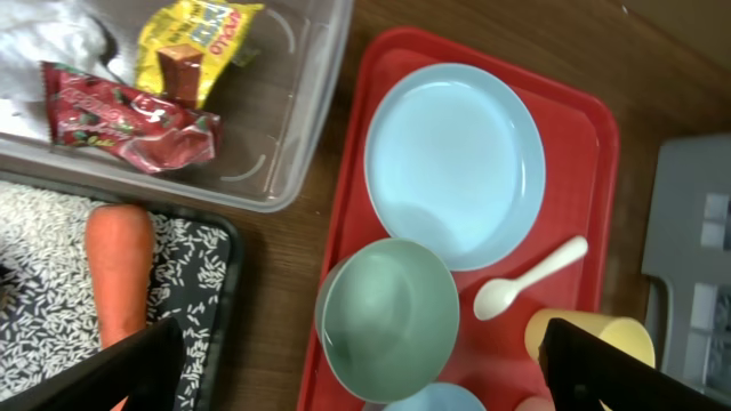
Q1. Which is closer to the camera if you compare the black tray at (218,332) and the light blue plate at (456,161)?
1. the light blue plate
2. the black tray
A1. 2

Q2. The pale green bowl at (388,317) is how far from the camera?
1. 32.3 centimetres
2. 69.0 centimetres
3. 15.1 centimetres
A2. 1

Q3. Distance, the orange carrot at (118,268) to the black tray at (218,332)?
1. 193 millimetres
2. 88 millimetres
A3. 2

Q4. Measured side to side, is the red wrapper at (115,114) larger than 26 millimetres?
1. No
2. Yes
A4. 2

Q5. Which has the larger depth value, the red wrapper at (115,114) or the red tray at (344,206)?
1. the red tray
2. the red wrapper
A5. 1

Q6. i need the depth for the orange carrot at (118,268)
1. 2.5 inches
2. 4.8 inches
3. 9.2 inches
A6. 3

